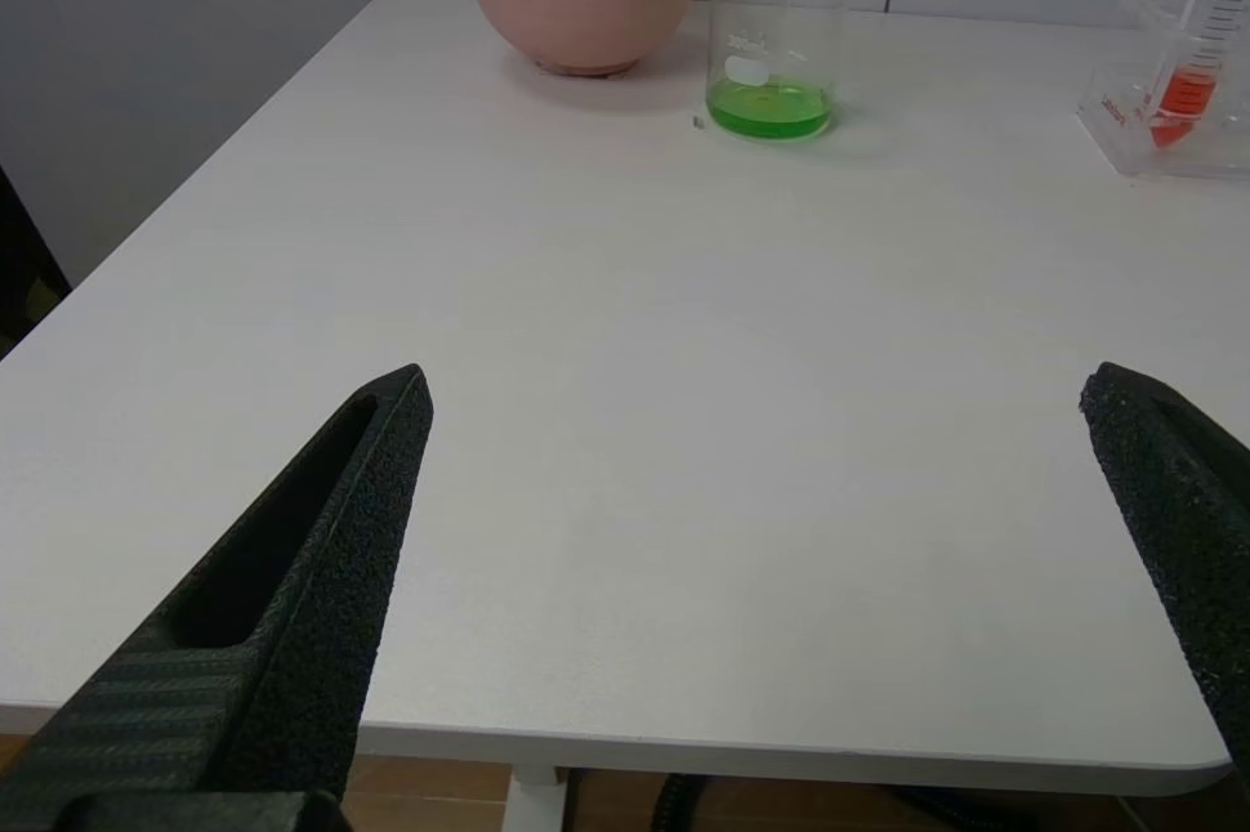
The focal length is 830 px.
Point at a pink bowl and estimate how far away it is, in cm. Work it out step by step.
Pixel: (583, 13)
Edge pixels: (487, 16), (682, 16)
Span in pixels = 682 − 487 = 195 px
Actual span ≈ 11.8 cm
Depth = focal length × actual span / span in pixels = 830 × 11.8 / 195 = 50.2 cm
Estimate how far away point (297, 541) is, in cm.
8.9
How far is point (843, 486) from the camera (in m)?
0.286
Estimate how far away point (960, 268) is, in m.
0.385
